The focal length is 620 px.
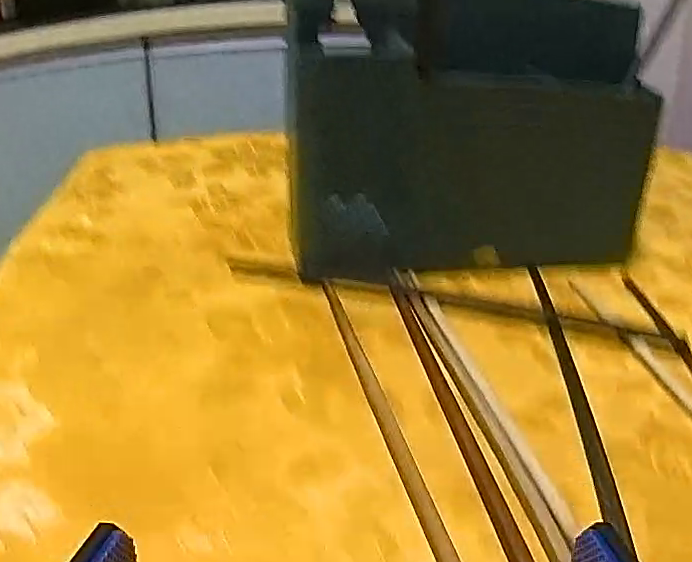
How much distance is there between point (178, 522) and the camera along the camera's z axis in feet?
0.632

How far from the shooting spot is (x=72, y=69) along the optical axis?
35.49 inches

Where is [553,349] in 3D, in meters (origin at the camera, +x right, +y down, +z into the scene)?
(0.100, 0.031, 0.285)

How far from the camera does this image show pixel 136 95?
945 millimetres

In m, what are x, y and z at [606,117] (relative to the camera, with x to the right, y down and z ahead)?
(0.140, -0.093, 0.307)

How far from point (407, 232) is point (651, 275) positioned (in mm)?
165

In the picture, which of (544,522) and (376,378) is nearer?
(544,522)

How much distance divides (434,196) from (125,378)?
17.8cm

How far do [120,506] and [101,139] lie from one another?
2.956 feet

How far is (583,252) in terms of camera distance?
1.157 ft

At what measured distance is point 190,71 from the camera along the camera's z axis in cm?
94.3

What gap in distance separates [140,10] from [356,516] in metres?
0.969

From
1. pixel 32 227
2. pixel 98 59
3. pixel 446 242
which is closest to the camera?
pixel 446 242

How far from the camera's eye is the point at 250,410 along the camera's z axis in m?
0.245

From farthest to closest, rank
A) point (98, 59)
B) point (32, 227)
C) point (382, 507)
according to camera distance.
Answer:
point (98, 59), point (32, 227), point (382, 507)

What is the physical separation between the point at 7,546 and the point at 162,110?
89.4 cm

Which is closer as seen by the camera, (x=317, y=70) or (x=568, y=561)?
(x=568, y=561)

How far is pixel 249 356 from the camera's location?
0.908 feet

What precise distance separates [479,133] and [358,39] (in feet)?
0.253

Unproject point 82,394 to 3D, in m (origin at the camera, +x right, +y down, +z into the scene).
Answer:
(-0.116, 0.047, 0.251)

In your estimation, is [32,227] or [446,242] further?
[32,227]

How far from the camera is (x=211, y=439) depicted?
0.752 feet

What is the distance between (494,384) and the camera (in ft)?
0.857
